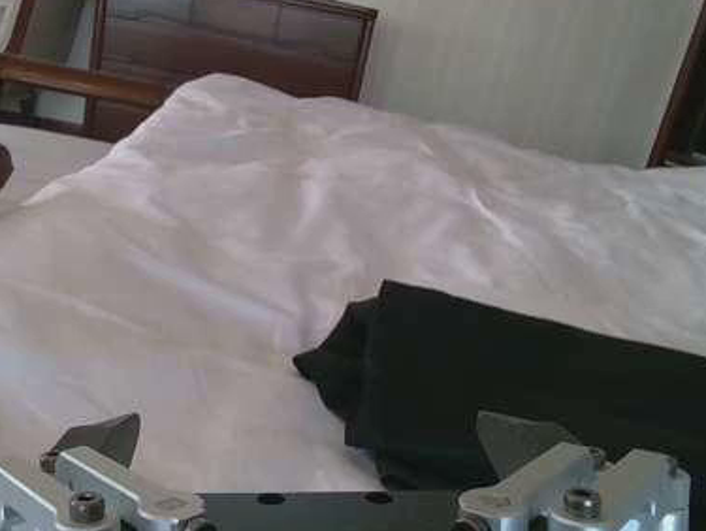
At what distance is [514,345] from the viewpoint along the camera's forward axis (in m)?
0.449

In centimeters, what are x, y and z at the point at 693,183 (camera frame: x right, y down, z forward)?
(71.3, -17.4, 164.6)

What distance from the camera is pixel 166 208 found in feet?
1.938

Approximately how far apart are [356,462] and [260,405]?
52 mm

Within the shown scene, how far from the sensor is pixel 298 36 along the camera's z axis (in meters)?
3.065

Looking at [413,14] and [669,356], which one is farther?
[413,14]

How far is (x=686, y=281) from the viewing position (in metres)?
0.796

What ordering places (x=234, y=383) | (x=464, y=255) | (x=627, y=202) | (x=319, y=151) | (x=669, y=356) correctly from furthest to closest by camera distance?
(x=627, y=202)
(x=319, y=151)
(x=464, y=255)
(x=669, y=356)
(x=234, y=383)

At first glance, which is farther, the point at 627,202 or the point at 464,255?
the point at 627,202

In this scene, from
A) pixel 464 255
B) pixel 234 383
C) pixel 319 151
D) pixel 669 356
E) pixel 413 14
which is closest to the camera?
pixel 234 383

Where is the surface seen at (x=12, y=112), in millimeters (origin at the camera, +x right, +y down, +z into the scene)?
(-1609, -728, 3351)

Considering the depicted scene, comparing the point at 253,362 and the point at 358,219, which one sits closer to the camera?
the point at 253,362

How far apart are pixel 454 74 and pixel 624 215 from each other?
2.680 m

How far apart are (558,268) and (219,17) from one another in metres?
2.607

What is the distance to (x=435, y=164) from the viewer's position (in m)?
1.065

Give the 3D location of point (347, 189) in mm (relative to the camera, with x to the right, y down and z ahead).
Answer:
(-7, -85, 831)

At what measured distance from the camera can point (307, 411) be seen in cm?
36.9

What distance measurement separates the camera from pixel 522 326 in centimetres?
46.7

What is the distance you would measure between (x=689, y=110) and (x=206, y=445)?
12.725 ft

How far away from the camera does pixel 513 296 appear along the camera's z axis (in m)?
0.622

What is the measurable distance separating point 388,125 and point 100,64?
2010 mm

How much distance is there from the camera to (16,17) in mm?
2678

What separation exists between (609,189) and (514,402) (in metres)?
1.117
